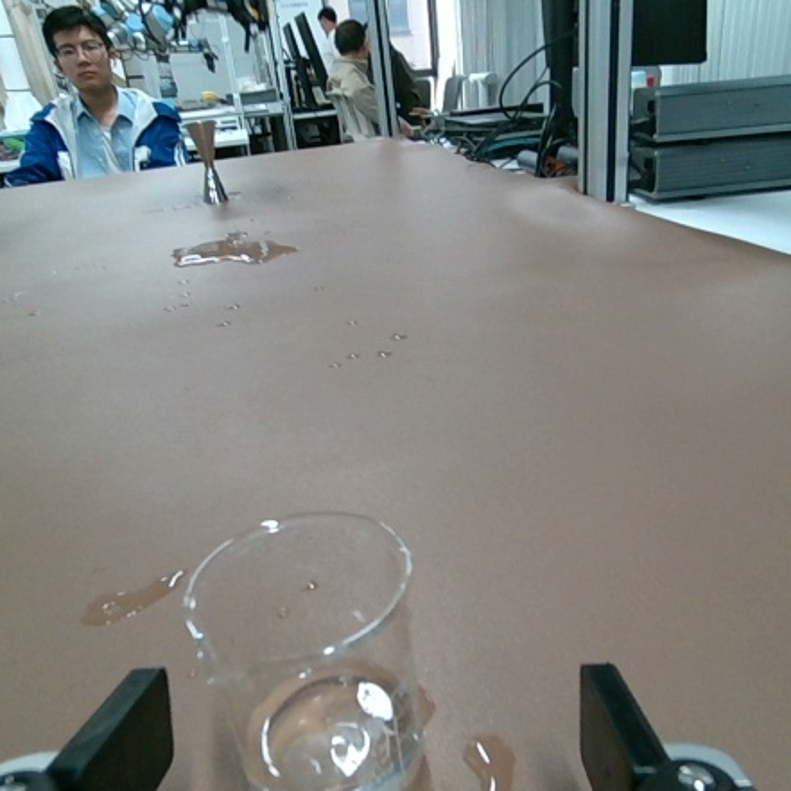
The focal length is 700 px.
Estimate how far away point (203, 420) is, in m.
0.37
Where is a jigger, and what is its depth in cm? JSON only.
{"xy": [201, 131], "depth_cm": 106.2}
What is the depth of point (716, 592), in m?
0.22
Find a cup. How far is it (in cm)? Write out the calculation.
Pixel: (295, 605)
Opposite edges: (210, 683), (412, 670)
Span in the image = √((412 - 210)² + (683 - 670)²) = 202 px
Actual span ≈ 6.0 cm
Distance = focal length · actual span / span in the image = 700 · 6.0 / 202 = 20.8 cm
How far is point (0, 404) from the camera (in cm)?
41.7
